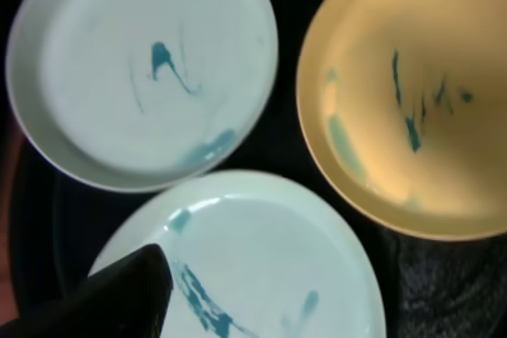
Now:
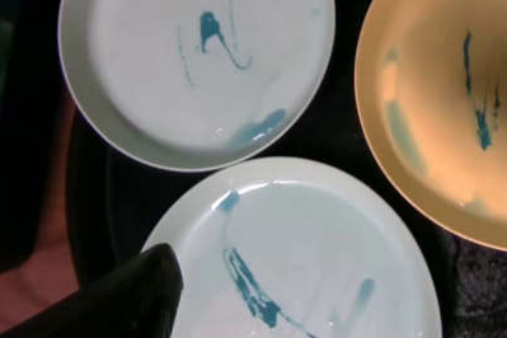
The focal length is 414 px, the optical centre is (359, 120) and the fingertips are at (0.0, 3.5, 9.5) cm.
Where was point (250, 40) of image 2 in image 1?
[200, 67]
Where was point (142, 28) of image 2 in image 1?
[94, 59]
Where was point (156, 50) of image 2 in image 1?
[108, 79]
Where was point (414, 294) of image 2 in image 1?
[360, 293]
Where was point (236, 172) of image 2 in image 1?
[187, 188]
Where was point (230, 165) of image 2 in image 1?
[180, 182]
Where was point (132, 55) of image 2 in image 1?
[83, 84]
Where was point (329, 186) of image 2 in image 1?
[278, 197]
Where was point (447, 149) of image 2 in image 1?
[384, 155]
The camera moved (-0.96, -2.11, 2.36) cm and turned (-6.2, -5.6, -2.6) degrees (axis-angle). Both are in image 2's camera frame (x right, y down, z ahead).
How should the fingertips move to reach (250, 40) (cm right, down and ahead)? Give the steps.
In image 1: (200, 67)
Lens distortion: small
Corrected for the turn = (200, 67) rotated by (6.2, 5.6, 2.6) degrees = (246, 17)
Disparity in y = 17 - 40 = -23 px
Pixels from centre = 17 - 120 = -103 px
Depth = (focal length × move down - pixels from centre × move ahead) / disparity = (414 × (-2.11) - (-103) × 2.36) / (-23) = (-873.54 - (-243.08)) / (-23) = -630.46 / (-23) = 27.4 cm
Right of the camera = (x - centre x) × depth / focal length = (250 - 359) × 27.4 / 414 = -7.2 cm
Down from the camera = (y - centre y) × depth / focal length = (40 - 120) × 27.4 / 414 = -5.3 cm
Offset = (right, down, depth) - fingertips = (-7.2, -5.3, 27.4) - (0.0, 3.5, 9.5) = (-7.2, -8.8, 17.9) cm
If I closed now, would that point be between the fingertips? no
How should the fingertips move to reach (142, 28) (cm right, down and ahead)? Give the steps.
In image 1: (94, 59)
Lens distortion: small
Corrected for the turn = (94, 59) rotated by (6.2, 5.6, 2.6) degrees = (147, 6)
Disparity in y = 6 - 28 = -22 px
Pixels from centre = 6 - 120 = -114 px
Depth = (focal length × move down - pixels from centre × move ahead) / disparity = (414 × (-2.11) - (-114) × 2.36) / (-22) = (-873.54 - (-269.04)) / (-22) = -604.5 / (-22) = 27.5 cm
Right of the camera = (x - centre x) × depth / focal length = (142 - 359) × 27.5 / 414 = -14.4 cm
Down from the camera = (y - centre y) × depth / focal length = (28 - 120) × 27.5 / 414 = -6.1 cm
Offset = (right, down, depth) - fingertips = (-14.4, -6.1, 27.5) - (0.0, 3.5, 9.5) = (-14.4, -9.6, 18.0) cm
If I closed now, would that point be between the fingertips? no
